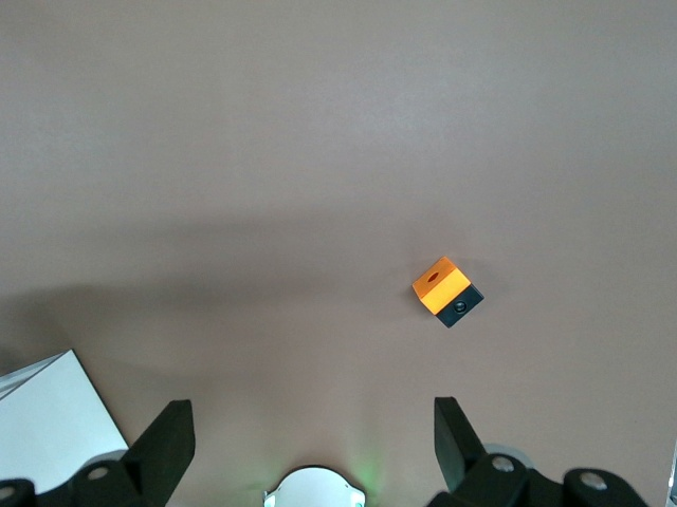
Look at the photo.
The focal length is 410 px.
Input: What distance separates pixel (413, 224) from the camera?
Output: 25.5 in.
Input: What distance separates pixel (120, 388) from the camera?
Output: 28.2 in.
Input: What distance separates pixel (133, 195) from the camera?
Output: 25.0 in.
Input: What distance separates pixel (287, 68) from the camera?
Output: 23.3 in.
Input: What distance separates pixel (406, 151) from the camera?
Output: 24.4 in.
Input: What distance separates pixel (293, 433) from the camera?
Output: 29.2 in.
